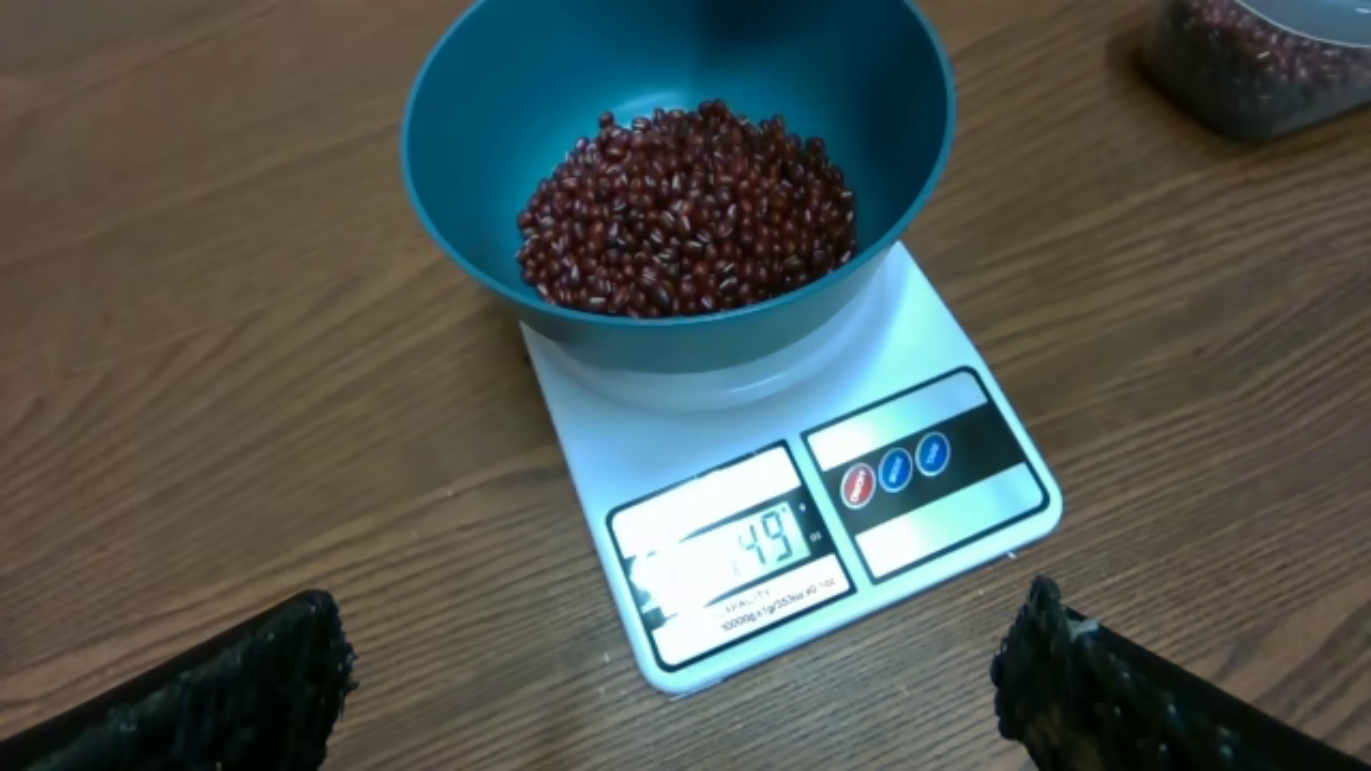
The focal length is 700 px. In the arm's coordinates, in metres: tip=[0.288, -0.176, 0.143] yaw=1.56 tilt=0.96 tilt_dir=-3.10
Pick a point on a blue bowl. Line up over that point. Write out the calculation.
Blue bowl: at (540, 63)
Spot straight below the gripper: (718, 709)
Gap right in the image ≈ -0.061 m
Gap up in the image ≈ 0.215 m
Image right, in the arm's axes = (cos(yaw), sin(yaw)) = (cos(1.56), sin(1.56)) = (0.011, 1.000)
Image up, in the arm's axes = (-sin(yaw), cos(yaw)) = (-1.000, 0.011)
Move = gap right × image right + gap up × image up = -0.061 × (0.011, 1.000) + 0.215 × (-1.000, 0.011) = (-0.216, -0.059) m
New position = tip + move = (0.288, -0.176) + (-0.216, -0.059) = (0.072, -0.235) m
Length of the move = √((-0.216)² + (-0.059)²) = 0.224 m
Lined up before the move (within 0.02 m)? 0.224 ≥ 0.02, so no
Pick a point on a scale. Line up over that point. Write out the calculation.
Scale: at (806, 480)
Spot straight below the gripper: (718, 709)
Gap right in the image ≈ 0.031 m
Gap up in the image ≈ 0.070 m
Image right, in the arm's axes = (cos(yaw), sin(yaw)) = (cos(1.56), sin(1.56)) = (0.011, 1.000)
Image up, in the arm's axes = (-sin(yaw), cos(yaw)) = (-1.000, 0.011)
Move = gap right × image right + gap up × image up = 0.031 × (0.011, 1.000) + 0.070 × (-1.000, 0.011) = (-0.070, 0.032) m
New position = tip + move = (0.288, -0.176) + (-0.070, 0.032) = (0.218, -0.144) m
Length of the move = √((-0.070)² + 0.032²) = 0.077 m
Lined up before the move (within 0.02 m)? 0.077 ≥ 0.02, so no
